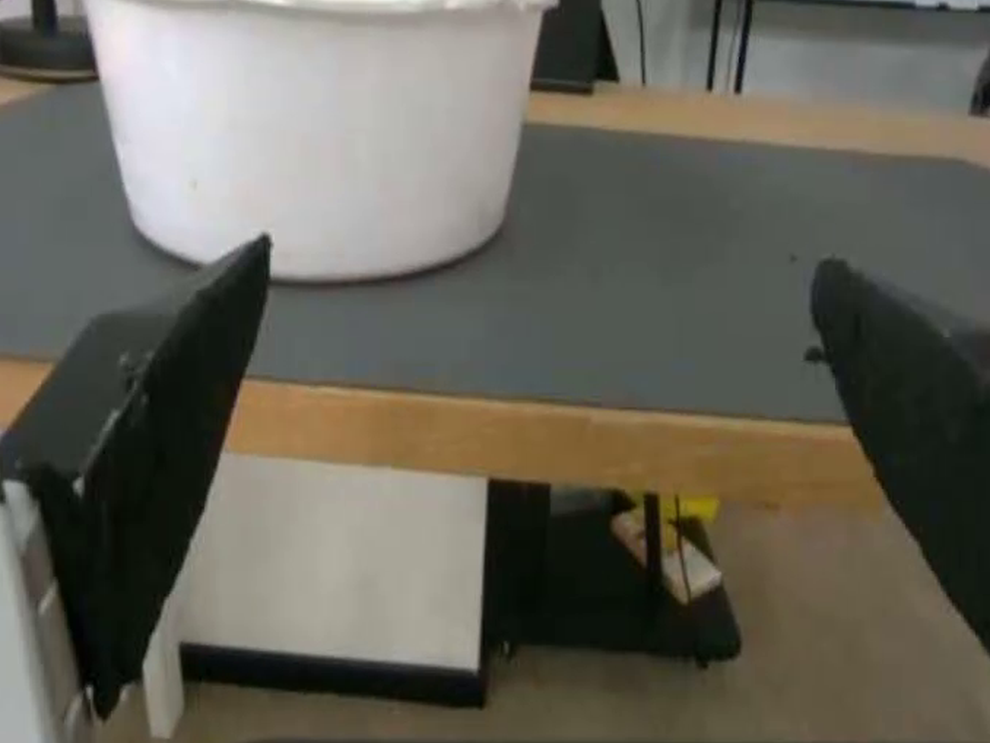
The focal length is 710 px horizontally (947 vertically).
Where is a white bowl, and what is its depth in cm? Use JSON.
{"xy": [326, 108], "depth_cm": 28.0}
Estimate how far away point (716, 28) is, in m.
2.709
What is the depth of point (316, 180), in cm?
29.1
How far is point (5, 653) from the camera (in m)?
0.063
